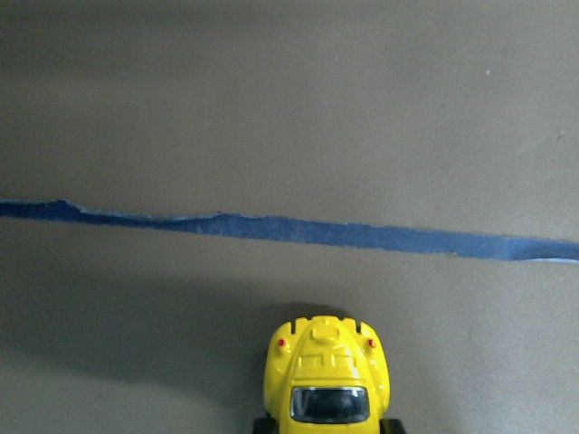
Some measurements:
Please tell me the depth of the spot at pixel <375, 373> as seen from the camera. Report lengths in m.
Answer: Approximately 0.150 meters.
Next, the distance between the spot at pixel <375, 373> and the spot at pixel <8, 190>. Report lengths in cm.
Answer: Approximately 16.0 centimeters.
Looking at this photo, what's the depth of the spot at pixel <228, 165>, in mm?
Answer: Approximately 166 millimeters.
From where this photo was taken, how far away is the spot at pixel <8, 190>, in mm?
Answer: Approximately 169 millimeters.
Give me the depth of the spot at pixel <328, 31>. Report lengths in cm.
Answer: Approximately 15.8 centimeters.
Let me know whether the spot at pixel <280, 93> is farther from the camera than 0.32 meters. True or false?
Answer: False.
